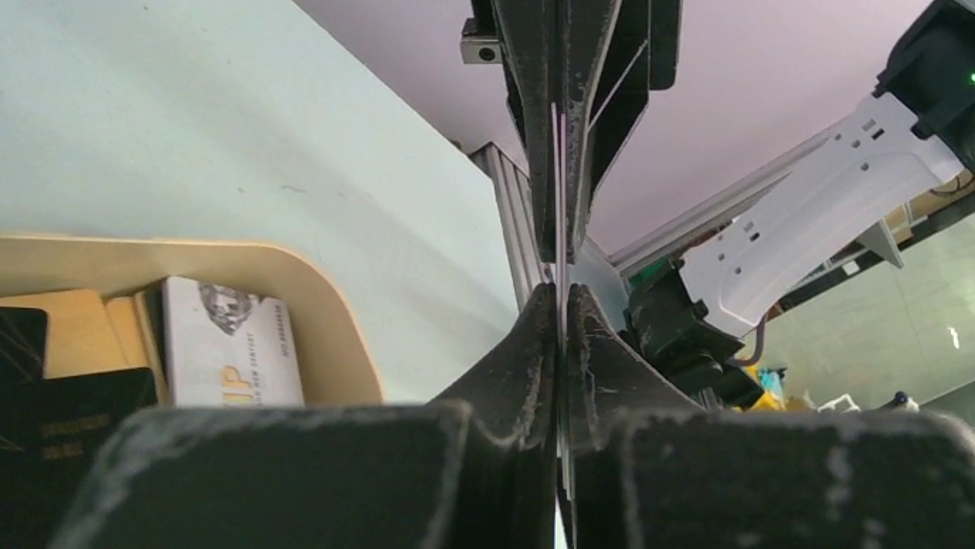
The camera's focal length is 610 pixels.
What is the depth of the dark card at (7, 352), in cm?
17.4
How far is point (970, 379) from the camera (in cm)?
429.3
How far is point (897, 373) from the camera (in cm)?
422.0
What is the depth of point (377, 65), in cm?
60.8
